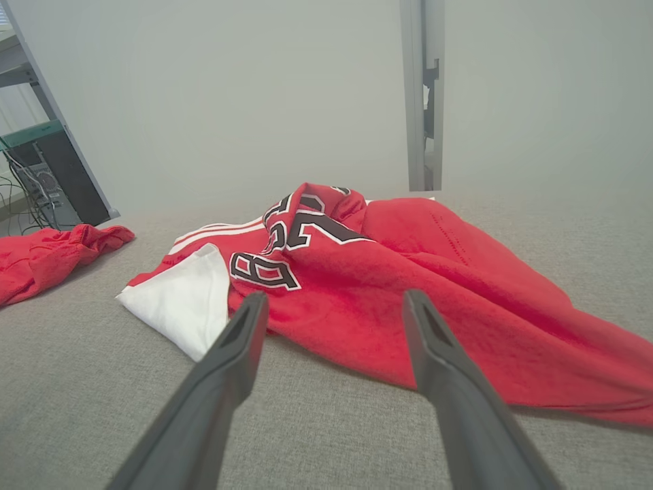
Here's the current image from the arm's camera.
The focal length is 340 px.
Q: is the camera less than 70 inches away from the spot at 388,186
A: Yes
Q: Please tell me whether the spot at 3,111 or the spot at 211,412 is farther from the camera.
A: The spot at 3,111
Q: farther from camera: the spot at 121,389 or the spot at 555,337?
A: The spot at 121,389
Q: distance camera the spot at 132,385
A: Roughly 9.1 inches
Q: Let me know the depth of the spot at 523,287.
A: Roughly 6.9 inches
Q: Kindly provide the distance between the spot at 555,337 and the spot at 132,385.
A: Roughly 10.5 inches
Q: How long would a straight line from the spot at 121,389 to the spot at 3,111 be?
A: Roughly 93.0 inches
